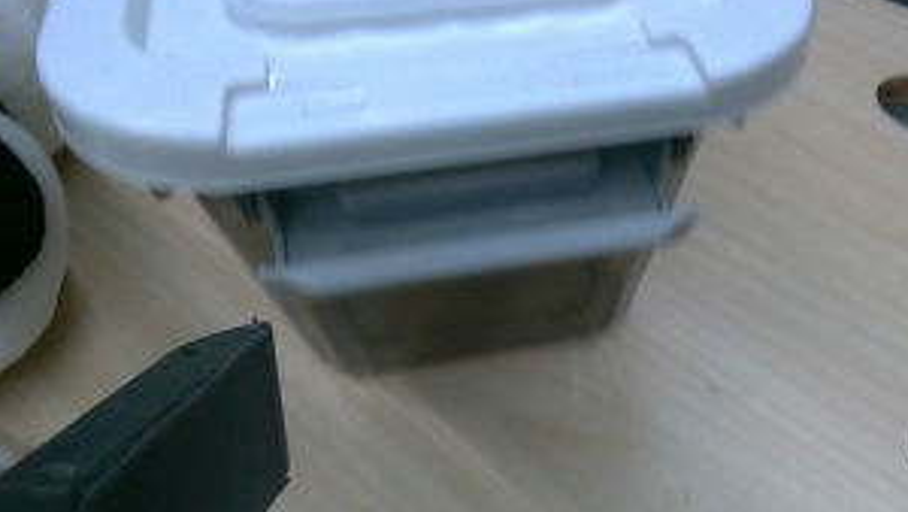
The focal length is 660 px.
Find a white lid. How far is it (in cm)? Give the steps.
Position in the image: (570, 65)
Edges: (40, 65), (800, 65)
Size in pixels = 800 − 40 = 760 px
True size ≈ 16.6 cm
Depth = focal length × true size ÷ size in pixels = 660 × 16.6 ÷ 760 = 14.4 cm
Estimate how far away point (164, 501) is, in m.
0.062
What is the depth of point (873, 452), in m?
0.228
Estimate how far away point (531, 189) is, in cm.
17.4
